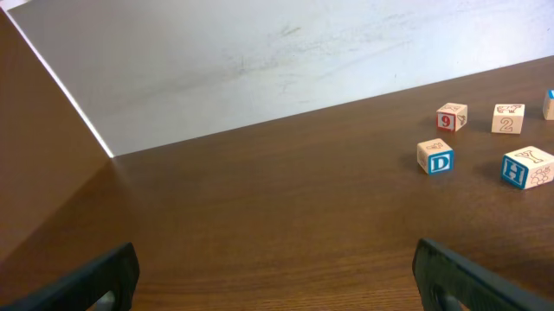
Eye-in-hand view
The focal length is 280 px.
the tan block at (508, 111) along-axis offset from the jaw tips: 28.1 cm
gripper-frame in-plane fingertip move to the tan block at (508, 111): 30.1 cm right, 3.5 cm down
